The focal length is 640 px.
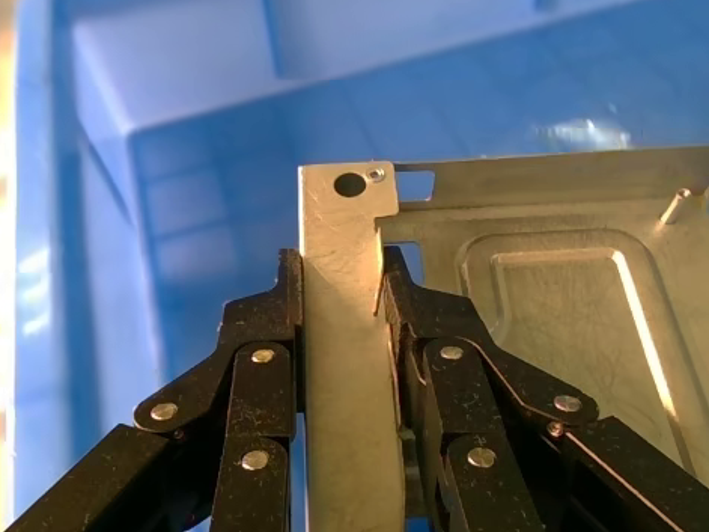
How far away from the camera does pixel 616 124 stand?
0.288 meters

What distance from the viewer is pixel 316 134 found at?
29.3 cm

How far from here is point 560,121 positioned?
0.291 metres

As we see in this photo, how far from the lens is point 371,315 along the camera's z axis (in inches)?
5.94

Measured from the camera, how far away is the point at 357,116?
29.9 centimetres

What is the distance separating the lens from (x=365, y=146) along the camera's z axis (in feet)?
0.944

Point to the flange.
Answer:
(348, 338)
